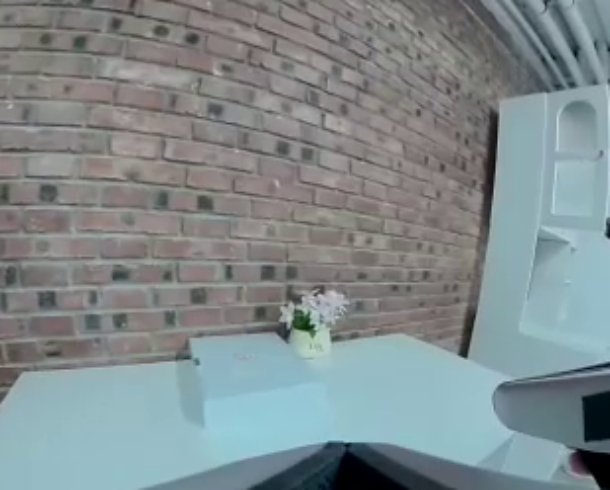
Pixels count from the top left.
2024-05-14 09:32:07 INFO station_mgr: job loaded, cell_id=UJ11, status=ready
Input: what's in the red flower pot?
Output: pot's pale yellow, not red; it holds pinkish-white flowers
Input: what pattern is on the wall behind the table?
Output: brick pattern
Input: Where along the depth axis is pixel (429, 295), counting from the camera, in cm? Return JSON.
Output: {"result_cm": 121.1}
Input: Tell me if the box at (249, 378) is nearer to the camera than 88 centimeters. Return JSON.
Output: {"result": true}
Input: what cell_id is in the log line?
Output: UJ11
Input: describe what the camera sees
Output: A white table with a white box and a small potted flower on it, against a brick wall, with a white cabinet on the right.
